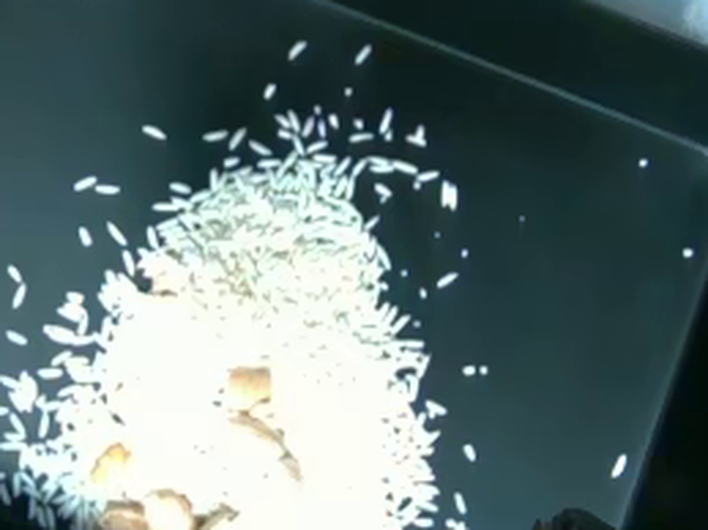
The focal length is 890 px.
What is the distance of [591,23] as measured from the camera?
235 millimetres

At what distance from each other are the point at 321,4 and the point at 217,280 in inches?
3.28

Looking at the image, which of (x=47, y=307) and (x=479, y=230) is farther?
(x=479, y=230)

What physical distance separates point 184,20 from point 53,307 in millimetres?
88

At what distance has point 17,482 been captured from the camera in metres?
0.23

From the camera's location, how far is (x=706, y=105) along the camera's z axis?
25.7 centimetres

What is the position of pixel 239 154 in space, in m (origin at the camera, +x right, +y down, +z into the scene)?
(-0.033, -0.031, 0.246)

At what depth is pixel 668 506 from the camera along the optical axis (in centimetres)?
26.4

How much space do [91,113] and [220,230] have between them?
0.05 metres

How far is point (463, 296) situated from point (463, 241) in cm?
1.5

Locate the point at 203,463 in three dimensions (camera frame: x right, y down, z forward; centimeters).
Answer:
(-4.1, 5.4, 23.9)

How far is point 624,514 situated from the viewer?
0.27 meters

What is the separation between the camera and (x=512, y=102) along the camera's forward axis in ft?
0.86

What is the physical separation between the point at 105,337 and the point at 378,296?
77 mm

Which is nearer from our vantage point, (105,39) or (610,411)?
(105,39)

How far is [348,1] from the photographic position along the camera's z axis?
25.0cm

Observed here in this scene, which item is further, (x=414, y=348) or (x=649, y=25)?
(x=414, y=348)

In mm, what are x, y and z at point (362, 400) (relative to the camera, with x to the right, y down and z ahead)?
(1, 38, 251)

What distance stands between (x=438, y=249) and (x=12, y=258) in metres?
0.12

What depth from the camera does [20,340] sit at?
23.3cm

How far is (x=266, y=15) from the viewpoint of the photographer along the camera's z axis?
248 millimetres
